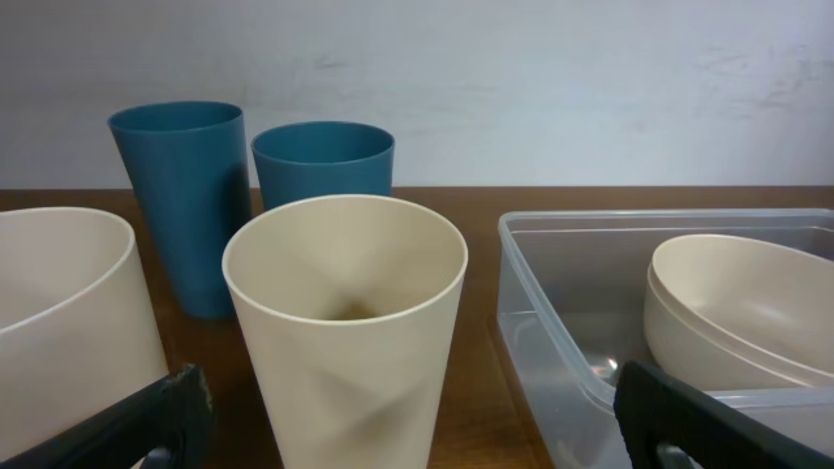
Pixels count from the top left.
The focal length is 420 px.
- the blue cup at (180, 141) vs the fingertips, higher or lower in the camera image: higher
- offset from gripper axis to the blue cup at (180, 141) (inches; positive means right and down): [-6.2, -0.2]
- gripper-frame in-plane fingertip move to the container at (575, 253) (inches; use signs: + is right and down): [+5.2, +3.9]
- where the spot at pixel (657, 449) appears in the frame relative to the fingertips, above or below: below
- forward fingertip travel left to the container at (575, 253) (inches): 9.6
